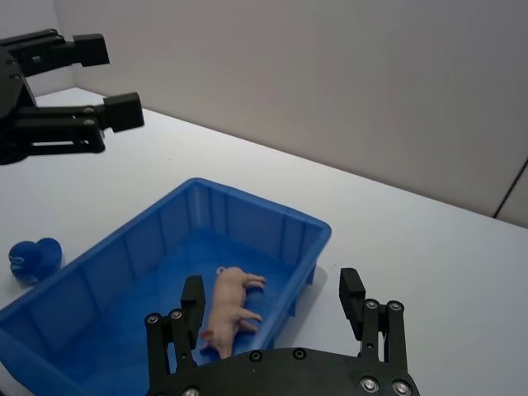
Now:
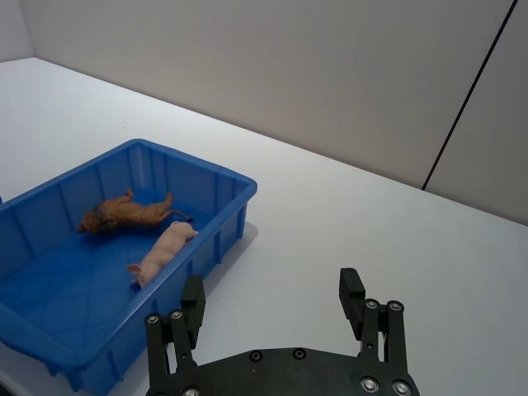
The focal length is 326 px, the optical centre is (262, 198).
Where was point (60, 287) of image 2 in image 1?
[129, 348]
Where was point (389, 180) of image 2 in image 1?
[456, 208]
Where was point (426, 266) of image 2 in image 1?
[522, 314]
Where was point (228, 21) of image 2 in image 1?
[276, 47]
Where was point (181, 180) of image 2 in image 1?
[242, 221]
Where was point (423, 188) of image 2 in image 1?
[495, 216]
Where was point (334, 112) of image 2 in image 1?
[392, 137]
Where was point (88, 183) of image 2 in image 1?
[150, 230]
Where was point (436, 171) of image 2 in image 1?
[512, 198]
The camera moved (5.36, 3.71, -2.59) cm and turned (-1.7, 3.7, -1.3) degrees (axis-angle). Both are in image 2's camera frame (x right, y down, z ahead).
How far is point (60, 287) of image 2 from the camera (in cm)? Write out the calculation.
Match in image 1: (129, 348)
Lens distortion: small
With the camera's turn undone = (129, 348) rotated by (1.7, -3.7, 1.3) degrees = (102, 337)
Shift in y = 337 - 287 = 50 px
Pixels from centre = 337 - 198 = 139 px
Depth = (focal length * move down - pixels from centre * move ahead) / shift = (326 * 3.71 - 139 * (-2.59)) / 50 = (1209.46 - (-360.01)) / 50 = 1569.47 / 50 = 31.4 cm
